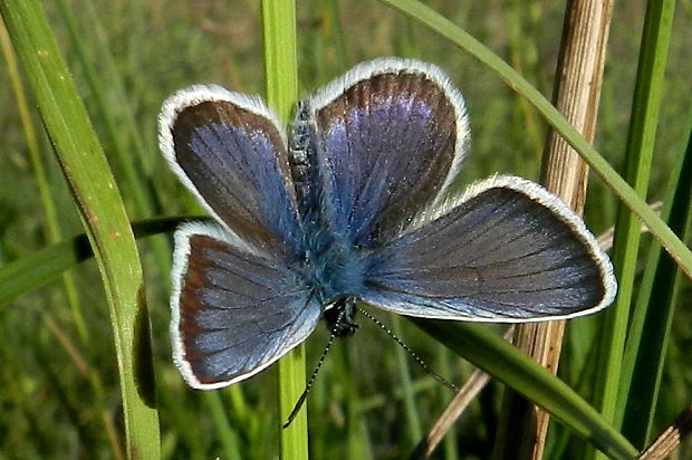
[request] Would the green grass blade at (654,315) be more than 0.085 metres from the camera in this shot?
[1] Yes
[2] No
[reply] [1]
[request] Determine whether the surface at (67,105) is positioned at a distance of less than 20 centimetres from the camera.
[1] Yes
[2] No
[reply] [1]
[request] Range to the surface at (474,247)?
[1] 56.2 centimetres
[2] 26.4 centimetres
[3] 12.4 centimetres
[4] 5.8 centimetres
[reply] [3]
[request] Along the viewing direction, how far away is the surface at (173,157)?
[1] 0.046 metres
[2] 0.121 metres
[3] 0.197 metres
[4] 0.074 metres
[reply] [2]
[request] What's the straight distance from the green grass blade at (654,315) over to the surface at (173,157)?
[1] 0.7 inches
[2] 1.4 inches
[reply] [2]
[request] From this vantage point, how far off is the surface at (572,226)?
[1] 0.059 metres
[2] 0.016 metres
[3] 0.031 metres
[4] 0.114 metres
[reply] [4]
